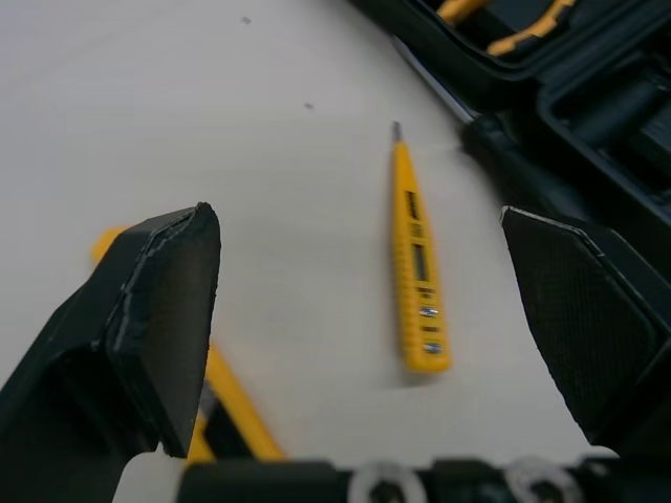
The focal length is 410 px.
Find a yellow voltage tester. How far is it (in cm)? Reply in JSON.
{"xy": [427, 353], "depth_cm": 17.1}
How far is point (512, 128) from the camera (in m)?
0.21
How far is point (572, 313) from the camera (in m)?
0.07
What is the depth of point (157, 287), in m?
0.06
